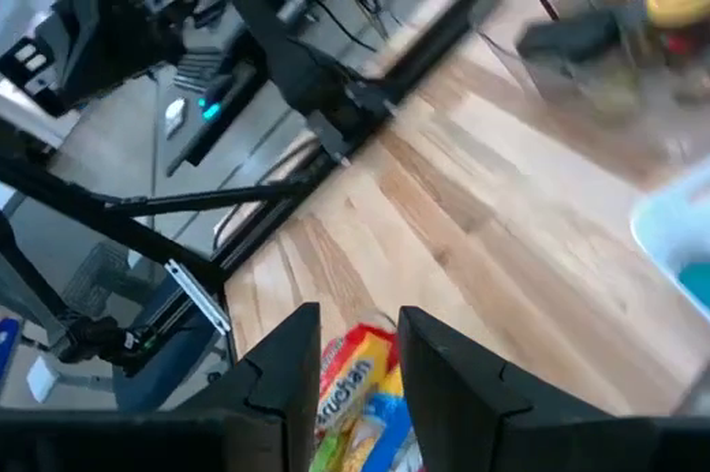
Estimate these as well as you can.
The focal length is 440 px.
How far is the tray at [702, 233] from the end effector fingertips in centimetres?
33.7 centimeters
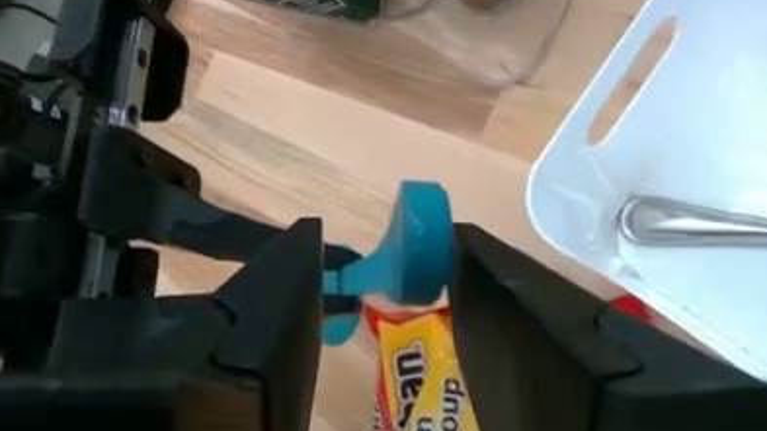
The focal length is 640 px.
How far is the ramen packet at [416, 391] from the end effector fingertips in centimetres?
17.2 centimeters
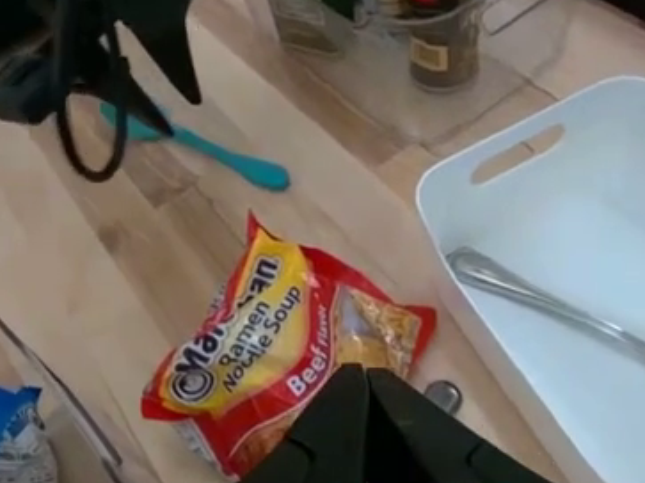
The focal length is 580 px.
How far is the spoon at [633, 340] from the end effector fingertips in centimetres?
24.8 centimeters
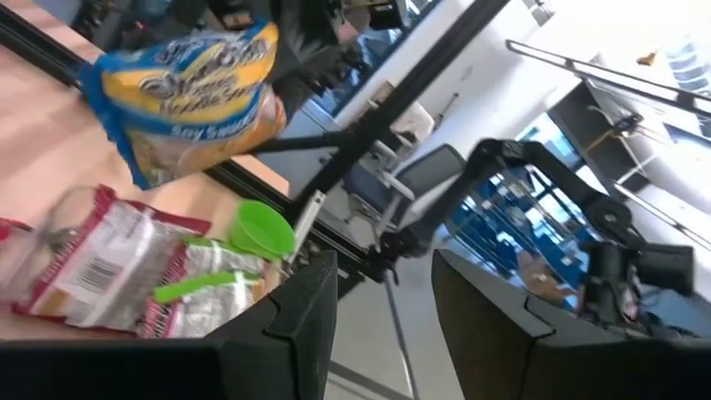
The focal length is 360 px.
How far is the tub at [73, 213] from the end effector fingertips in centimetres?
44.7 centimeters
